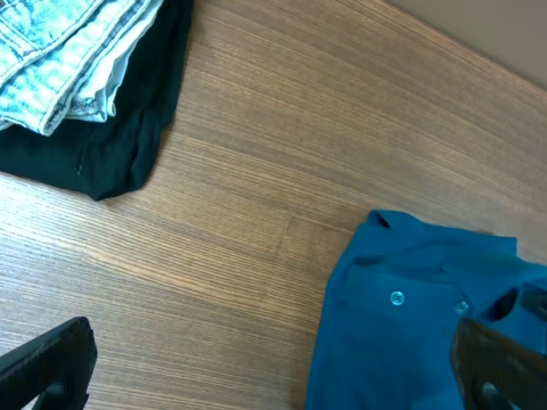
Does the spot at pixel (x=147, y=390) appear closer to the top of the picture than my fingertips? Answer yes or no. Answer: No.
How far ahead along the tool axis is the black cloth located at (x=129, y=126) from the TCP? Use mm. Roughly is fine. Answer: 235 mm ahead.
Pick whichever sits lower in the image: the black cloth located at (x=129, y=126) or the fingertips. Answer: In the image, the fingertips appear lower than the black cloth located at (x=129, y=126).
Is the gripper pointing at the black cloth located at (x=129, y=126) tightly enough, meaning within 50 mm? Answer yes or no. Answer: No.
